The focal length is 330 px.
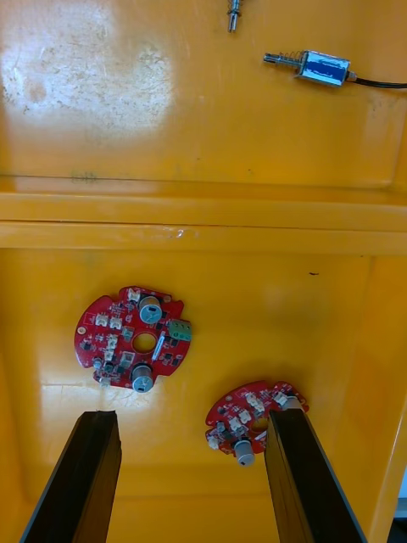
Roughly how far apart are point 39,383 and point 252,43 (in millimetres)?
308

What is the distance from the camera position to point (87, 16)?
208 mm

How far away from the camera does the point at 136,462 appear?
316 mm

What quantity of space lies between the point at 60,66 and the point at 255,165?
146mm

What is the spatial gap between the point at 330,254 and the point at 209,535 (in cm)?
29.8

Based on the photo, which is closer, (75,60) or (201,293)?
(75,60)

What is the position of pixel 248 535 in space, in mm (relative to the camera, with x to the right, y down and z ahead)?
(51, 262, 317)

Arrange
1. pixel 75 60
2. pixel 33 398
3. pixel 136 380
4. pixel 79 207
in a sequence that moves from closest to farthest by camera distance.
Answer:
pixel 79 207
pixel 75 60
pixel 136 380
pixel 33 398

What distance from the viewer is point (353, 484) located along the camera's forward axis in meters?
0.295

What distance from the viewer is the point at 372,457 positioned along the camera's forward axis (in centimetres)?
26.7

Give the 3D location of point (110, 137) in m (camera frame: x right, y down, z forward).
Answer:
(-0.059, -0.087, 0.230)

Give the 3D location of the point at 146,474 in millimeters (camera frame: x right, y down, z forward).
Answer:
(-48, 206, 322)

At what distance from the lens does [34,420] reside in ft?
0.969

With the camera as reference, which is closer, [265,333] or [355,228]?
[355,228]

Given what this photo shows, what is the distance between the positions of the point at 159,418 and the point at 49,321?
131 millimetres

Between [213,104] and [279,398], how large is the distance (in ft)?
0.781

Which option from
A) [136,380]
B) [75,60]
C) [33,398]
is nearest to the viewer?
[75,60]

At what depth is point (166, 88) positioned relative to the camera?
223 mm

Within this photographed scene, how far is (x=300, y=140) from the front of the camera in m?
0.237

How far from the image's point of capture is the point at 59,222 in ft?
0.599

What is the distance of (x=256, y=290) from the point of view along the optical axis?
10.58 inches

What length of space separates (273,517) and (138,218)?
0.331 meters

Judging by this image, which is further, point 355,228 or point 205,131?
point 205,131
